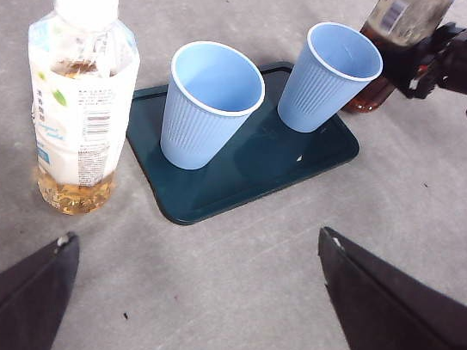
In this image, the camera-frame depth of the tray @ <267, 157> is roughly 42.3cm.
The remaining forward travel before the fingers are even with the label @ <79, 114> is 11.5cm.
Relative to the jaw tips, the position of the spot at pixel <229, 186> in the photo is higher.
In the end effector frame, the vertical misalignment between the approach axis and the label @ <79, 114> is 0.9cm up.
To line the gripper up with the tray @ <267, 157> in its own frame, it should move 7.2cm right and 8.7cm down.
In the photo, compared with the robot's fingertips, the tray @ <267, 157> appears higher.
